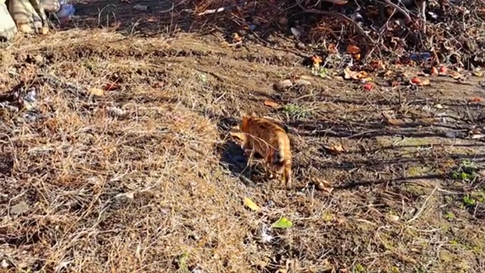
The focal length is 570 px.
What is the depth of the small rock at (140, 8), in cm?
520.3
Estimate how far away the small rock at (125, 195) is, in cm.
264.3
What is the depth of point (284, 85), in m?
3.93
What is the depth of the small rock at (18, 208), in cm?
259.0
